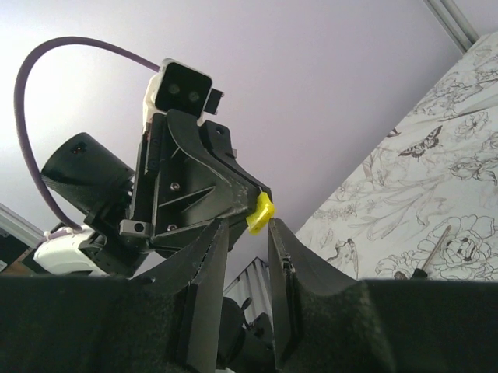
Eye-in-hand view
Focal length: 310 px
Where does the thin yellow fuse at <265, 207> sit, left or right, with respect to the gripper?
Right

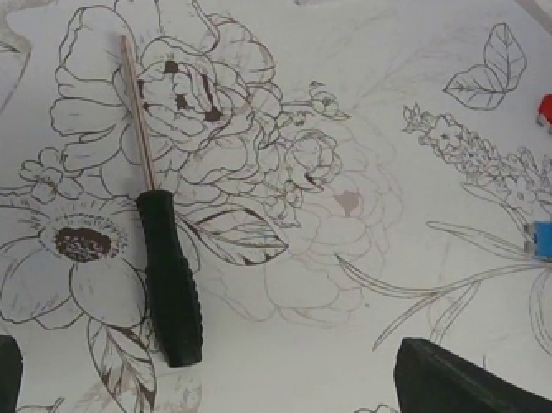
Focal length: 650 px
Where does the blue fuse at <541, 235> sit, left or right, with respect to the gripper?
Right

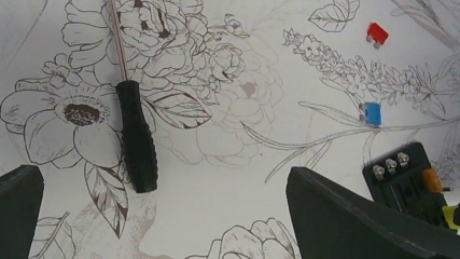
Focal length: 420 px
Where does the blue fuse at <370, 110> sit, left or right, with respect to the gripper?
Right

